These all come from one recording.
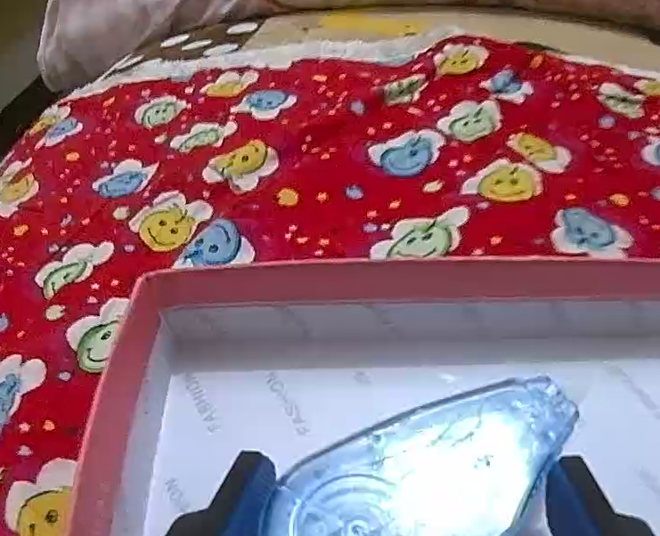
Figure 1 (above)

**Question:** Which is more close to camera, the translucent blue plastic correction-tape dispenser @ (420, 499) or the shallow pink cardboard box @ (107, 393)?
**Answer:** the translucent blue plastic correction-tape dispenser

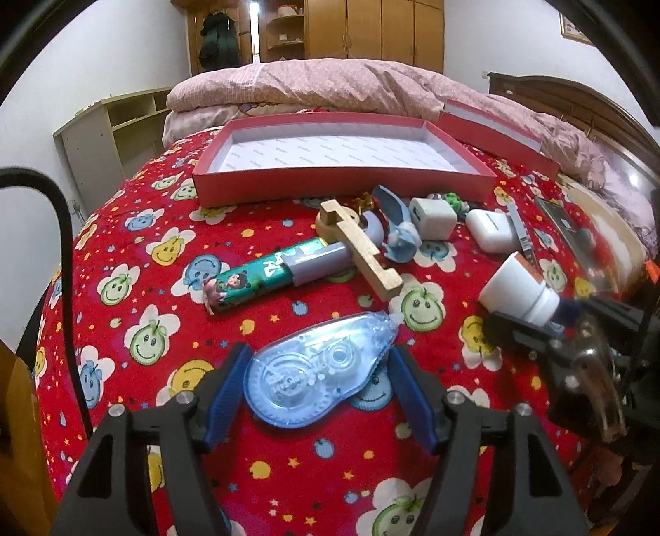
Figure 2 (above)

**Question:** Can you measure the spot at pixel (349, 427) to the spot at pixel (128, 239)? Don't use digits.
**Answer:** twenty-two centimetres

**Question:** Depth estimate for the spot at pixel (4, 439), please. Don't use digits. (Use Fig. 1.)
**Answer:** sixteen centimetres

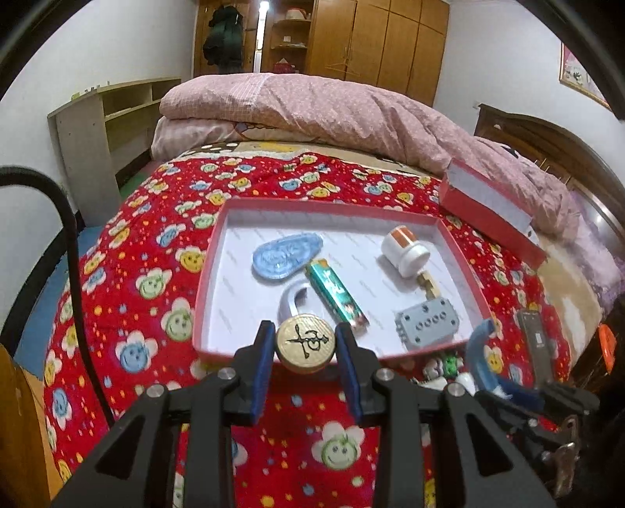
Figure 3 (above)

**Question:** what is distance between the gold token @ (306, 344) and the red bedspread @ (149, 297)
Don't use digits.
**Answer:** seventeen centimetres

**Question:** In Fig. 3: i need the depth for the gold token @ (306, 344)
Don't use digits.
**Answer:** eleven centimetres

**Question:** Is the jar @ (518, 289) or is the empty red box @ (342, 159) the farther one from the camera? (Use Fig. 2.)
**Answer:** the empty red box

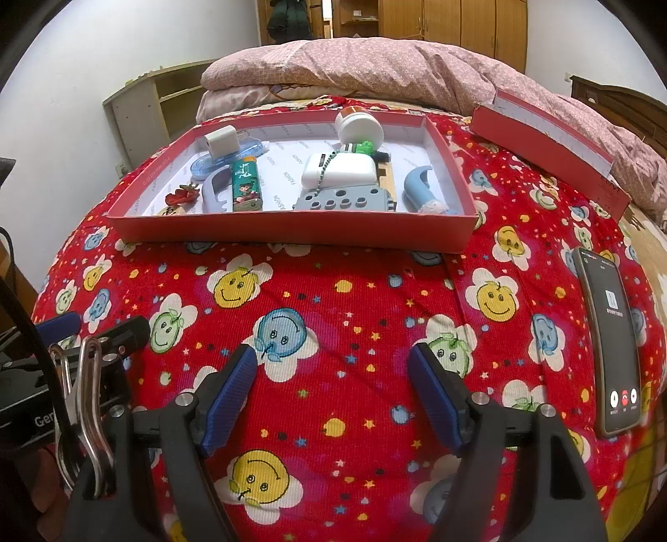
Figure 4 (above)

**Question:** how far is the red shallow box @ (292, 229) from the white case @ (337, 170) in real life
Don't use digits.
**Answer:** six centimetres

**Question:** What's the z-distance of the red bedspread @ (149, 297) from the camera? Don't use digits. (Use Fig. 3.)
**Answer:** nineteen centimetres

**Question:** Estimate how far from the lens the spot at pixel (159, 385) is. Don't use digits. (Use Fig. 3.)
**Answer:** seven centimetres

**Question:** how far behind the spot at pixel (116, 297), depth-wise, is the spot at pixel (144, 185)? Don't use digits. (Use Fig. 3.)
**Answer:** twenty centimetres

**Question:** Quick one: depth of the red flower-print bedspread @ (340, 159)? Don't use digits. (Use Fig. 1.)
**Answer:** twenty-seven centimetres

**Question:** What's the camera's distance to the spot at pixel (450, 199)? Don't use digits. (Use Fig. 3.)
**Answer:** thirty-seven centimetres

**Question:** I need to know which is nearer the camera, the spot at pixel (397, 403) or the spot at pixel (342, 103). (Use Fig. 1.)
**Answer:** the spot at pixel (397, 403)

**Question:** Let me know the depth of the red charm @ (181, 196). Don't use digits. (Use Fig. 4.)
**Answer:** eighteen centimetres

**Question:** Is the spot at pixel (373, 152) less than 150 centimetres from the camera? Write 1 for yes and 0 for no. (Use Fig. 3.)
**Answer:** 1

